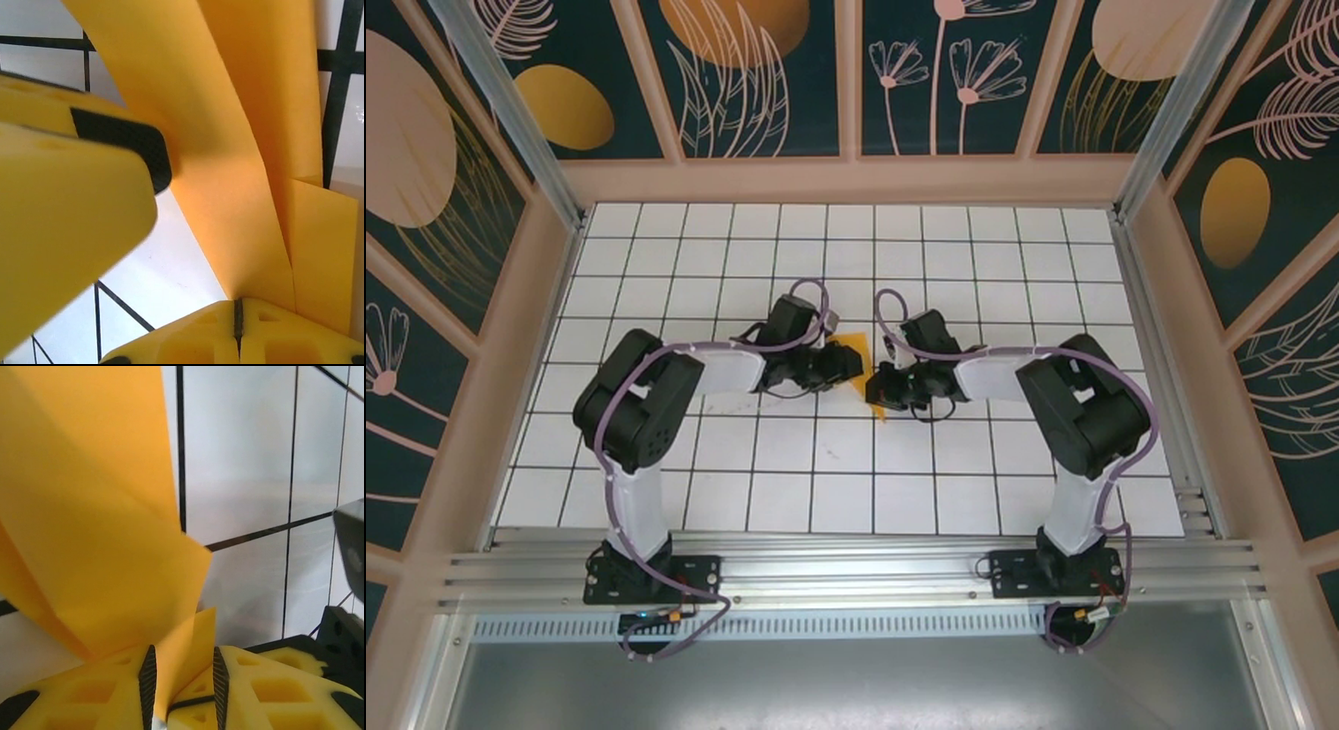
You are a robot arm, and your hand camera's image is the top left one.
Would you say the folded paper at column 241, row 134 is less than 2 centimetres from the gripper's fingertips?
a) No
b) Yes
a) No
